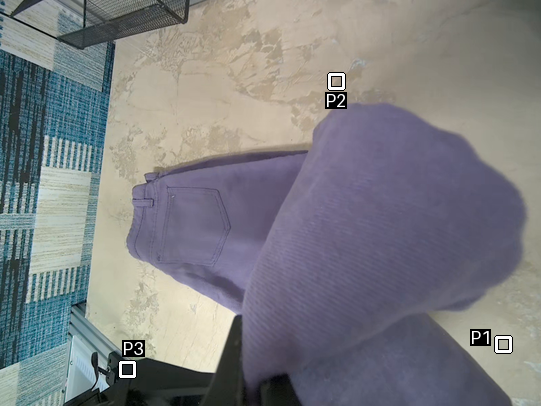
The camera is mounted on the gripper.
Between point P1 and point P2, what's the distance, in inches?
12.3 in
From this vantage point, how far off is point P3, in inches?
6.4 in
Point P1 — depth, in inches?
9.4 in
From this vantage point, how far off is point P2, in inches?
12.1 in
